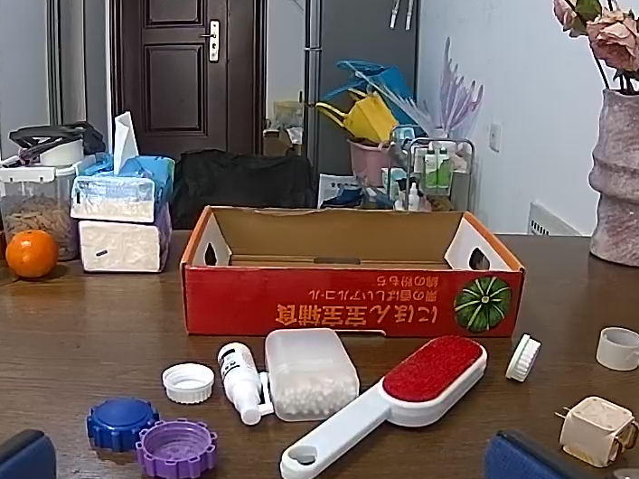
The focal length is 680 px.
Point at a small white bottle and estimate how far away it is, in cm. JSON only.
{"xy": [242, 381], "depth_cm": 51.5}
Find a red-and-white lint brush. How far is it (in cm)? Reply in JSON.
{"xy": [389, 408], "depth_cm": 49.0}
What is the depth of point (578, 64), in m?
1.54
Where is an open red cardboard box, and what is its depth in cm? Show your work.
Location: (353, 291)
Opposite edges: (181, 270), (525, 276)
Size in the image = sqrt((525 - 181)**2 + (276 - 270)**2) = 344 px
Actual size ~ 32.9 cm
Distance = focal length * actual size / size in the image = 680 * 32.9 / 344 = 65.0 cm
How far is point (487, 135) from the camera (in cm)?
226.7
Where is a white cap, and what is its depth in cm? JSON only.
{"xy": [188, 383], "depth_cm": 54.0}
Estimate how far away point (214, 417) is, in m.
0.51
